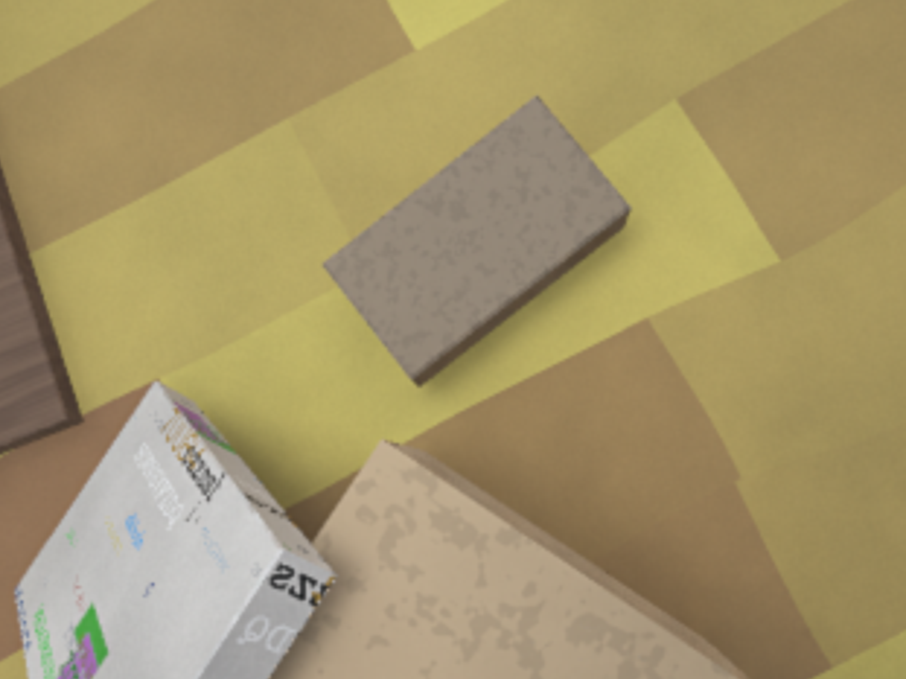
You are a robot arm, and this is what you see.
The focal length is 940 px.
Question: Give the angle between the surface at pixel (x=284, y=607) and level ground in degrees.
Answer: 39 degrees

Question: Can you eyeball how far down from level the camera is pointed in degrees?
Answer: 81 degrees

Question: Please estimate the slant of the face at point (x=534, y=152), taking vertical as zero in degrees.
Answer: 90 degrees

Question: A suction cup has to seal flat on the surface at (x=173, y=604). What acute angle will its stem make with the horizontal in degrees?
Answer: 39 degrees

